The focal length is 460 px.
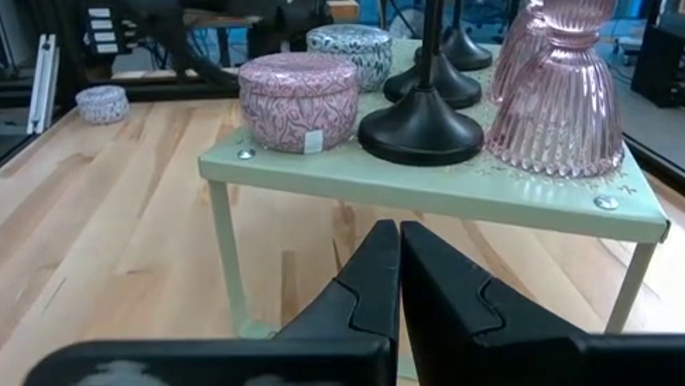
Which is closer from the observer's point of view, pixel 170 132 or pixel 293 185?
pixel 293 185

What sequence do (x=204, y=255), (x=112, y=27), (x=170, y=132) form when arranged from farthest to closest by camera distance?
(x=112, y=27) > (x=170, y=132) > (x=204, y=255)

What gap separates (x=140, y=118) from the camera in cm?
66.6

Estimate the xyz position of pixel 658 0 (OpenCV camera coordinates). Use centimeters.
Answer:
(241.9, -146.7, 331.6)

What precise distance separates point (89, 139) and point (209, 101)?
18.3 cm

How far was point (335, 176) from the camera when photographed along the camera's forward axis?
0.219m

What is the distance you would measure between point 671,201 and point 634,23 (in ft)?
14.284

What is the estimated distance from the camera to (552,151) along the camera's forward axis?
21.1 cm

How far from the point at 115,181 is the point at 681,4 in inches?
159.22

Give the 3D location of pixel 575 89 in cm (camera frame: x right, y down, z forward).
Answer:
(10.8, -4.8, 20.6)

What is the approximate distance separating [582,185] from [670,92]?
348.8cm

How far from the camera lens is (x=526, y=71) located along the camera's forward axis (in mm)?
221

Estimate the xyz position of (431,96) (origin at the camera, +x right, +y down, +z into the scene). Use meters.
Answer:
(0.046, -0.050, 0.234)

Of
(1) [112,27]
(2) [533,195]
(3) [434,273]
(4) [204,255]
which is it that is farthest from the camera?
(1) [112,27]

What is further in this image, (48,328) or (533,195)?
(48,328)

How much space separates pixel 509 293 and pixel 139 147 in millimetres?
582

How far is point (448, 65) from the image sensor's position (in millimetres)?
280

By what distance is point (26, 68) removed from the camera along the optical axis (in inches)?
29.10

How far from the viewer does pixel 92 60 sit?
717mm

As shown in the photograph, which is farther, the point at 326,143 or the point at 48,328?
the point at 48,328

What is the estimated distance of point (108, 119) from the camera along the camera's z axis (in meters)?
0.641

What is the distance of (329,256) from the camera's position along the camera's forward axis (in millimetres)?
387

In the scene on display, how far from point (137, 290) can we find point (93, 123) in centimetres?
38.3
